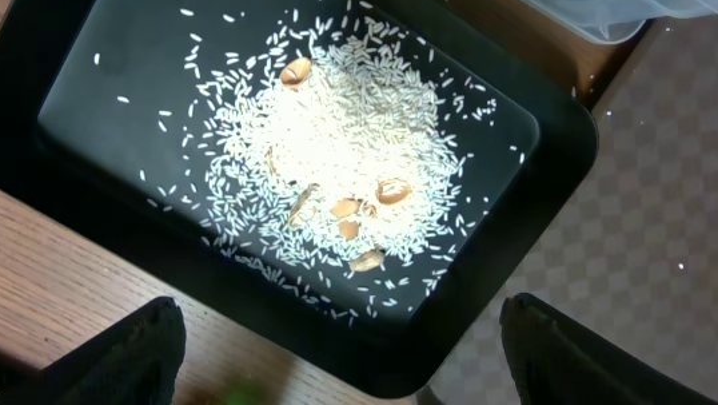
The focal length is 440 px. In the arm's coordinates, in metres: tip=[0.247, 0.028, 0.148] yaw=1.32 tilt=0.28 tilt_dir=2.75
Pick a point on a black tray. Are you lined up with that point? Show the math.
Black tray: at (64, 158)
Where the gripper would land: (327, 177)
Gap right in the image ≈ -0.149 m
Gap up in the image ≈ 0.009 m
Image right, in the arm's axes = (cos(yaw), sin(yaw)) = (cos(1.32), sin(1.32)) = (0.248, 0.969)
Image up, in the arm's axes = (-sin(yaw), cos(yaw)) = (-0.969, 0.248)
Move = gap right × image right + gap up × image up = -0.149 × (0.248, 0.969) + 0.009 × (-0.969, 0.248) = (-0.046, -0.142) m
New position = tip + move = (0.247, 0.028) + (-0.046, -0.142) = (0.201, -0.114) m
Length of the move = √((-0.046)² + (-0.142)²) = 0.149 m
Lined up (within 0.02 m)? 0.149 ≥ 0.02, so no
